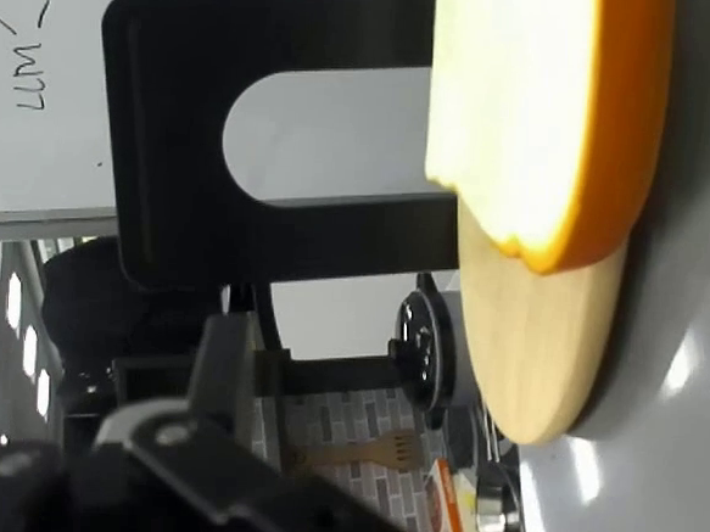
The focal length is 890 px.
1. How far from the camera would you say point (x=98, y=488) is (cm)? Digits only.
11.2
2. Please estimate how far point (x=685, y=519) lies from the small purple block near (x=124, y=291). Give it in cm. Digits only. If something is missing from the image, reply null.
null
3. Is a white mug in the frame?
No
